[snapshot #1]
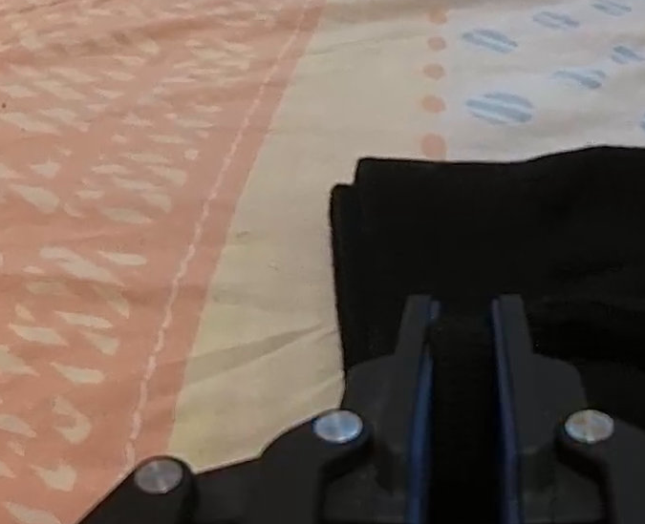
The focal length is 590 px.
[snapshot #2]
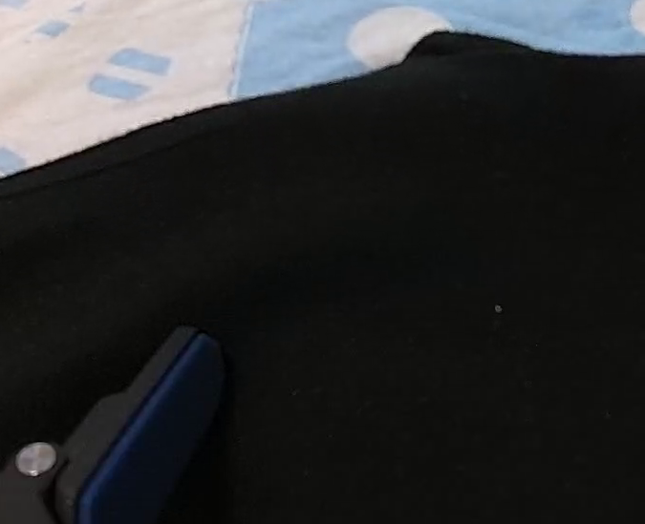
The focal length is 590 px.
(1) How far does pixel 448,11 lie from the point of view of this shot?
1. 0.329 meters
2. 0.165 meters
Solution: 2. 0.165 meters
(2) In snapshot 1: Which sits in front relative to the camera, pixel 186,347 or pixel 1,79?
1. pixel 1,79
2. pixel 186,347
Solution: 2. pixel 186,347
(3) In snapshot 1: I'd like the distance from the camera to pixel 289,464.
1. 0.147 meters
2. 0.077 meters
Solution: 2. 0.077 meters
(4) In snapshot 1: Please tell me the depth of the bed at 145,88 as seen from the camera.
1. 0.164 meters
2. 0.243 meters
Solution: 2. 0.243 meters
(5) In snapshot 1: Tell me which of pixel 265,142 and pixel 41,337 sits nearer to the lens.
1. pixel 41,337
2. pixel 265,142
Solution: 1. pixel 41,337
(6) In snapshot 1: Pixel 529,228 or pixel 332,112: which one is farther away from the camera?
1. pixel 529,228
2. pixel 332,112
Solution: 2. pixel 332,112
